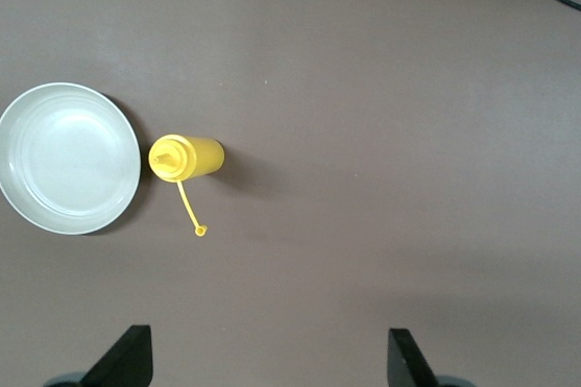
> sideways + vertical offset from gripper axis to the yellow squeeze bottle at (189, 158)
left 4.0 in, then up 2.5 in
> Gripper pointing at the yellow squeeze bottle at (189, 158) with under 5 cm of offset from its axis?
no
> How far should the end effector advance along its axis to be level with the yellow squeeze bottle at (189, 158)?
10.5 in
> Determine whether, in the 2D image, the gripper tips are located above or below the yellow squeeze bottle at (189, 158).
below
